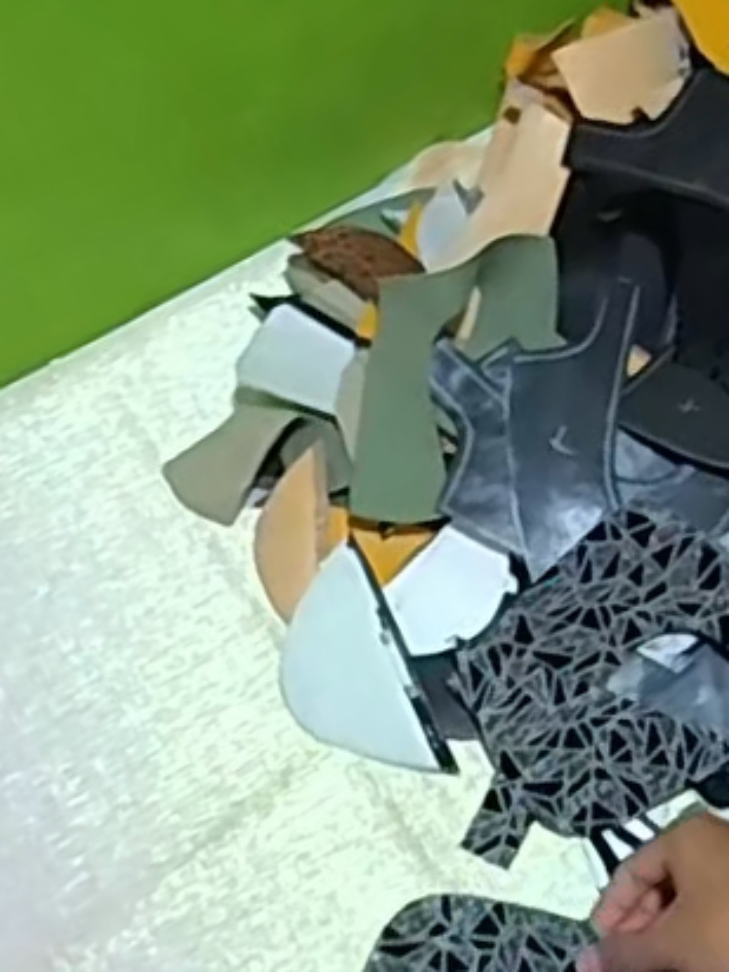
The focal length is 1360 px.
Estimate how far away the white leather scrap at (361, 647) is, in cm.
67.9
